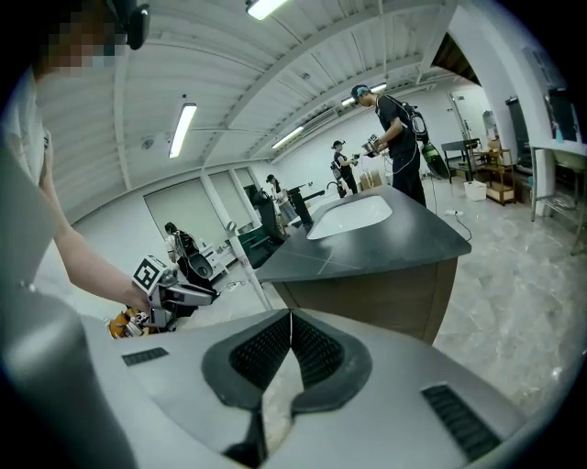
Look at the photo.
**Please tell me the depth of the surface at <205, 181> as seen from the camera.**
approximately 315.2 cm

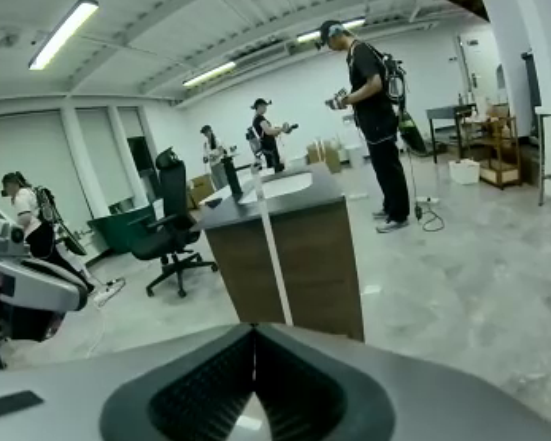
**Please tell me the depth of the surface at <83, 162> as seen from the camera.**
approximately 301.8 cm

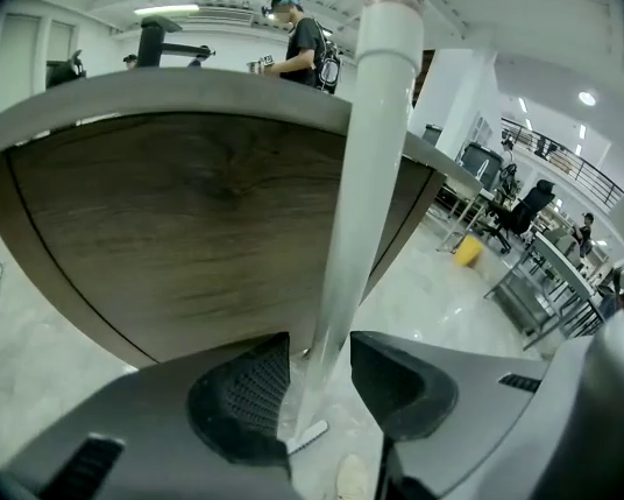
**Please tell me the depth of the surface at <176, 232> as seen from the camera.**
approximately 10.3 cm

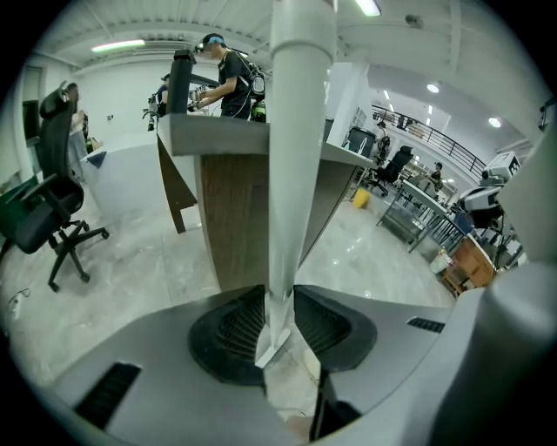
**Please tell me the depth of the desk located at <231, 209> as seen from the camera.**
approximately 11.8 cm

